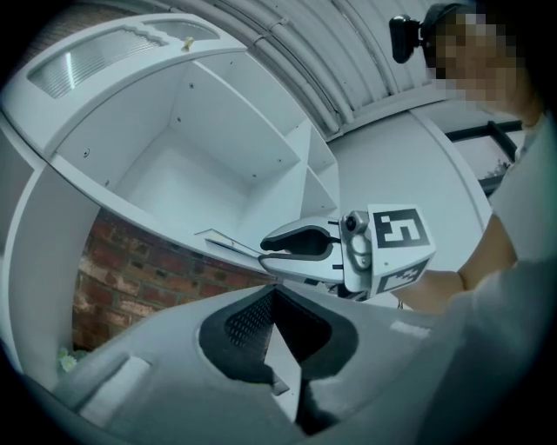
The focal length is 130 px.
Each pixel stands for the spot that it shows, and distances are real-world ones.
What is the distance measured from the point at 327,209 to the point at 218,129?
1.697 feet

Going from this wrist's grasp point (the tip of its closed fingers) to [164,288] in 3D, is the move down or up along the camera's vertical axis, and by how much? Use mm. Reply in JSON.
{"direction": "down", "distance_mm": 153}

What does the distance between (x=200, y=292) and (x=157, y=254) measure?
0.189 metres

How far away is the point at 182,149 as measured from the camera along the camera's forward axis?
34.4cm

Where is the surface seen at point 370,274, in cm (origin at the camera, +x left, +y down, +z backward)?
(-10.0, 5.7, -11.8)

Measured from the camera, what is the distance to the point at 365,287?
0.112 m

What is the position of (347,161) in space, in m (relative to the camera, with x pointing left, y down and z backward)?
(-0.650, -0.550, -1.058)

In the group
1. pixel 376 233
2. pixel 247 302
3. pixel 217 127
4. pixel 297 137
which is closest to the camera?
pixel 247 302

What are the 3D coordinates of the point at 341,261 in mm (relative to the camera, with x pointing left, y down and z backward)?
(-74, 46, -138)

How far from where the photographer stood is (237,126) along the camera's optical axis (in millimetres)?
303

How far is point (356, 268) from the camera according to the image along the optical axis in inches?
4.90

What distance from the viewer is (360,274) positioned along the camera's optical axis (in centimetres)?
12.1

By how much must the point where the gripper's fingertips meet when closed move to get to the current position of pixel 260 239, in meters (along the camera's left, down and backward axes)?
(0.050, -0.005, -0.235)

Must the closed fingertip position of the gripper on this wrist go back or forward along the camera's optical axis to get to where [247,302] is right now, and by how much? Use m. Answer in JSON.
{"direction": "back", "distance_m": 0.034}

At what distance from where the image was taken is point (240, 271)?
505 millimetres

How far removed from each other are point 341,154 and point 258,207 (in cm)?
117.5

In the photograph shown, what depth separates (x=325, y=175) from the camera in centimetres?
68.8

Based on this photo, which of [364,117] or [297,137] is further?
[364,117]

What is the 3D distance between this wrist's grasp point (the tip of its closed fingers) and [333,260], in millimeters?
66

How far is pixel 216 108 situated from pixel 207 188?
24.3cm

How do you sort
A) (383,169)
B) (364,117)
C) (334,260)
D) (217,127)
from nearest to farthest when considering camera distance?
(334,260) → (217,127) → (383,169) → (364,117)

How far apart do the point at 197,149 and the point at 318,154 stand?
0.571 m

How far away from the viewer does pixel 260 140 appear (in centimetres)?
33.5

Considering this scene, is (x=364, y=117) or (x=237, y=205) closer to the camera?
(x=237, y=205)

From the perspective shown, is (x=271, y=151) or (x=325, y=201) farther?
(x=325, y=201)

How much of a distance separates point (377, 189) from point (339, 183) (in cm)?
31.2

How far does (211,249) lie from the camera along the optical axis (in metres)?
0.161
